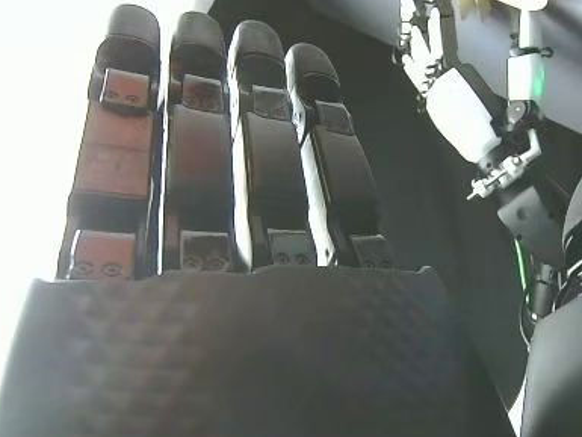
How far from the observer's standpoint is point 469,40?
628 mm

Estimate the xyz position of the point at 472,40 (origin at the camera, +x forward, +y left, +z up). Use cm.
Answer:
(62.1, -23.9, 23.9)

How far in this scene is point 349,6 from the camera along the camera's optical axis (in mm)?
771

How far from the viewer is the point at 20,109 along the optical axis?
569 millimetres

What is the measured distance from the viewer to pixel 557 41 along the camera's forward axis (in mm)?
487

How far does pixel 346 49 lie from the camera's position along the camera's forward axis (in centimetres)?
84.3

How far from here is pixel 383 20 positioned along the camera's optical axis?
2.463 ft

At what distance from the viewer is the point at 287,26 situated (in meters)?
0.838

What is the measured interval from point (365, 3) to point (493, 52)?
22.0cm

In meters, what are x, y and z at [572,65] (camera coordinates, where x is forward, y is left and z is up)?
(0.516, -0.321, 0.178)

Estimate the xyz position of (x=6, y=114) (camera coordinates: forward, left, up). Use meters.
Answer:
(0.560, 0.303, 0.112)

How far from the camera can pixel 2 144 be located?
0.572 metres

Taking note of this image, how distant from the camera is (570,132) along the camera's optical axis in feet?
2.322
